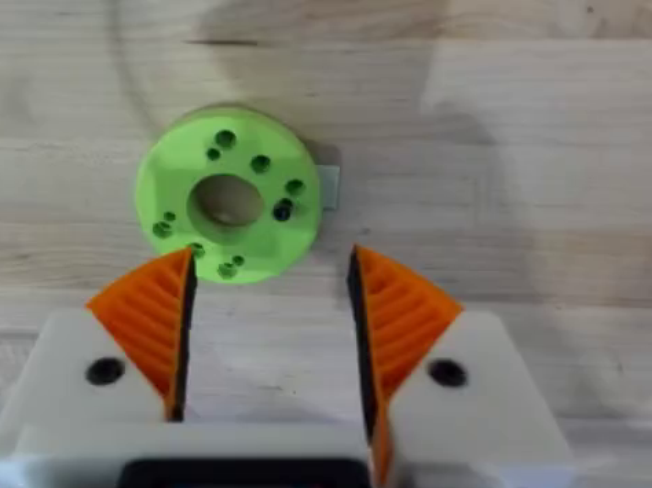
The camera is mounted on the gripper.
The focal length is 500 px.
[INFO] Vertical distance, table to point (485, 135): 0 mm
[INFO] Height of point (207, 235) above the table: 18 mm
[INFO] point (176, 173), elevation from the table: 20 mm
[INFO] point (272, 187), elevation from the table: 21 mm
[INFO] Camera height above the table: 232 mm
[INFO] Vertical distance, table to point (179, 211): 21 mm
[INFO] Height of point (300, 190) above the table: 19 mm
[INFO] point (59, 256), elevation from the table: 0 mm
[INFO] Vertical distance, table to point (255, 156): 21 mm
